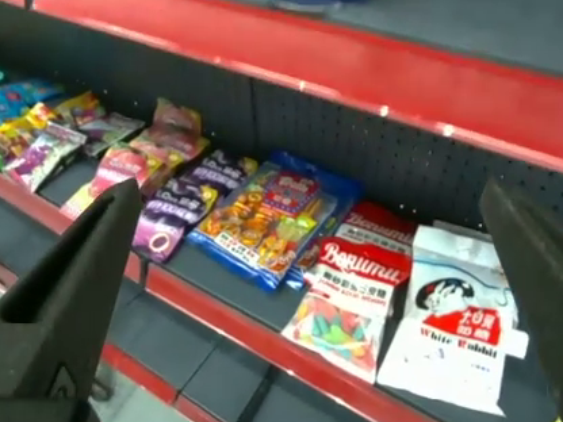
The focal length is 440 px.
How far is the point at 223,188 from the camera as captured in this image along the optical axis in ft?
2.452

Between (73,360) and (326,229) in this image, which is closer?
(73,360)

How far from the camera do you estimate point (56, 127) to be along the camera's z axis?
856 mm

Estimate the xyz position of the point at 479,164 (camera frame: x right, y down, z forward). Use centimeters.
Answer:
(27.1, -6.3, 60.9)

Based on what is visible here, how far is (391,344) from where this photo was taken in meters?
0.549

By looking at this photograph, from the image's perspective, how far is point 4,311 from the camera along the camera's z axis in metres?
0.079

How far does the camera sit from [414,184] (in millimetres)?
687

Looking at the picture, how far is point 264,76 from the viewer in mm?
291

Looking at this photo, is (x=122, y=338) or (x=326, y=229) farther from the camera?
(x=122, y=338)

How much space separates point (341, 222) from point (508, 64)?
0.482m

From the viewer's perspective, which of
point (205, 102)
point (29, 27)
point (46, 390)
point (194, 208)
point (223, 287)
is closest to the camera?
point (46, 390)

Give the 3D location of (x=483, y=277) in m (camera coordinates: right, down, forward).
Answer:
(0.262, 0.087, 0.577)

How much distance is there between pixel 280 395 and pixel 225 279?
410 mm

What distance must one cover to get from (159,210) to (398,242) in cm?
37.9

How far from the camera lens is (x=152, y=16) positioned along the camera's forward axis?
32.5 centimetres

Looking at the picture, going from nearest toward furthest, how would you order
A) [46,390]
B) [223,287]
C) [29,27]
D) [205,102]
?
[46,390] → [223,287] → [205,102] → [29,27]

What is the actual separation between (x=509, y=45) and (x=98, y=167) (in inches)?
29.55

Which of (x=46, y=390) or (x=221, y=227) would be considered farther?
(x=221, y=227)

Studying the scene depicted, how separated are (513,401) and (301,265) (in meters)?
0.304

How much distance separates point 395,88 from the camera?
25.1 cm

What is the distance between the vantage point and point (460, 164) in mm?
624

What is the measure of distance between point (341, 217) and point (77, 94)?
2.330ft

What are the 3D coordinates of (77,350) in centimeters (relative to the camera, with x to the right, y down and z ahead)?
(-4.0, 2.7, 8.6)
